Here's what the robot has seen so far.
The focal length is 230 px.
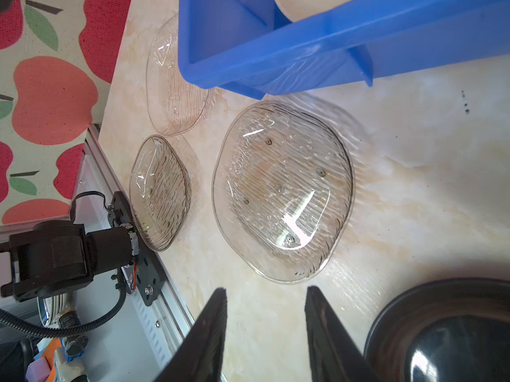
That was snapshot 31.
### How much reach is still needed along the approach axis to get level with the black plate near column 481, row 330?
0.7 inches

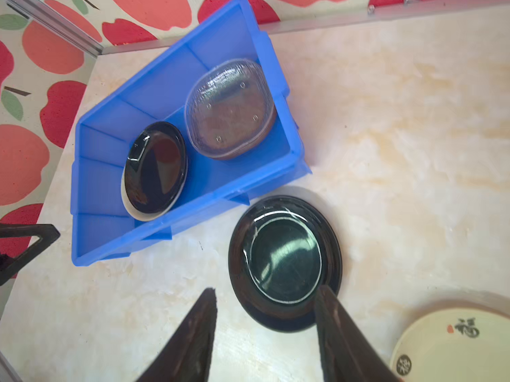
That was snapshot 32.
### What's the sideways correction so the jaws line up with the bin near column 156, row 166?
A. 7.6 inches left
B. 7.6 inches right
A. 7.6 inches left

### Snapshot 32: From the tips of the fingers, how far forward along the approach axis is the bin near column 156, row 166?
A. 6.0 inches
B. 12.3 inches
B. 12.3 inches

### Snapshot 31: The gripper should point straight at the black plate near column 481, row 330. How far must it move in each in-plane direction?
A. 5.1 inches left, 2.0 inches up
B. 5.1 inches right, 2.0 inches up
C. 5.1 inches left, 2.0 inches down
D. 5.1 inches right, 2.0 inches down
D. 5.1 inches right, 2.0 inches down

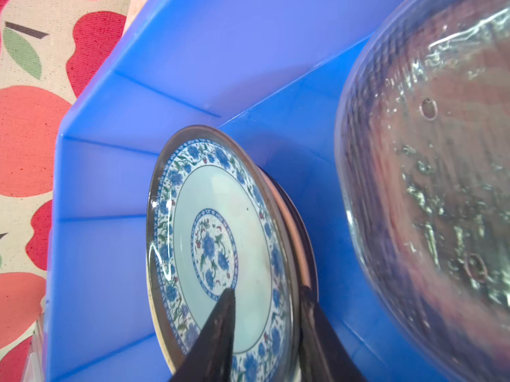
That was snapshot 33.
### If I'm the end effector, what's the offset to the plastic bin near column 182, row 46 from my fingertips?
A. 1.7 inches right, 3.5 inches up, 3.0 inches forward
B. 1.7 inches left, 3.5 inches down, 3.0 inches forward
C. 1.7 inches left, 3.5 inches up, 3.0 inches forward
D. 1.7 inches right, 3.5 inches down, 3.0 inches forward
C. 1.7 inches left, 3.5 inches up, 3.0 inches forward

